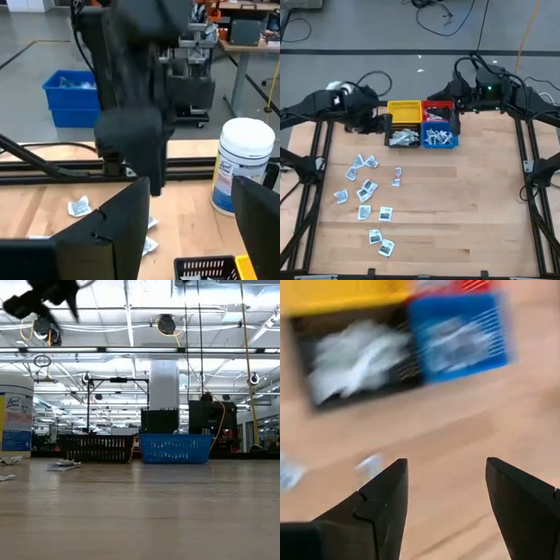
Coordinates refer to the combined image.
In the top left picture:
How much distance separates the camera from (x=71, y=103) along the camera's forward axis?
2.352 meters

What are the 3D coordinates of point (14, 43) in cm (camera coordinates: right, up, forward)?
(-213.3, 164.7, 459.2)

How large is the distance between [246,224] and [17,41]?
531.2cm

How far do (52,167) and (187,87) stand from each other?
50.0cm

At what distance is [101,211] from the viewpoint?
7.3 cm

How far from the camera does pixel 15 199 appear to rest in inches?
26.18

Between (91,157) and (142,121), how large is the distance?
0.569 metres

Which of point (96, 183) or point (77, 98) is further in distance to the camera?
point (77, 98)

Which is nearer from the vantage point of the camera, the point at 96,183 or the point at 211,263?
the point at 211,263

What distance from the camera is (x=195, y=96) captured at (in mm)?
284

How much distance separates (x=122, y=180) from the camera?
70.6cm

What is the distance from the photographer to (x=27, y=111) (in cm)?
267.8

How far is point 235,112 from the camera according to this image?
2674mm

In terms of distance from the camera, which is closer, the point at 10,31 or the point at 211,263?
the point at 211,263

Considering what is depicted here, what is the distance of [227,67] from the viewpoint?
3912 mm

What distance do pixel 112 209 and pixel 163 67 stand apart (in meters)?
0.241

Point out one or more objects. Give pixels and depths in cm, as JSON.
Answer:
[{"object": "white-lidded round jar", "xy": [245, 164], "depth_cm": 50.0}]

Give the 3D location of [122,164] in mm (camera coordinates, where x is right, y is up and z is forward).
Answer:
(-46, -66, 701)
